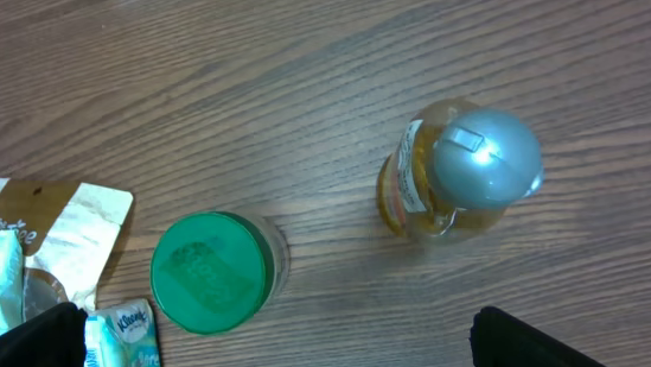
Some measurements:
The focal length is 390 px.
### Sorting items by how far they are from the camera, farthest first, does the green lid come after the translucent yellow bottle at (461, 168)?
(1) no
(2) yes
(1) no

### A gripper heading camera-left to come level with the green lid halts here. Which error is this, stopped short or overshot?
(1) overshot
(2) stopped short
(2) stopped short

### Counting sideways only, which of the green lid or the translucent yellow bottle at (461, 168) sits farther from the left side of the frame?
(1) the translucent yellow bottle
(2) the green lid
(1) the translucent yellow bottle

### In image terms, which way, right or left, should the gripper shift to go from the teal-and-white Kleenex tissue pack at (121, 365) over to the translucent yellow bottle at (461, 168)?
(1) left
(2) right
(2) right

### If you swept your eyes down from the top edge of the picture, which of the green lid or the translucent yellow bottle at (461, 168) would you come to first?
(1) the green lid
(2) the translucent yellow bottle
(2) the translucent yellow bottle

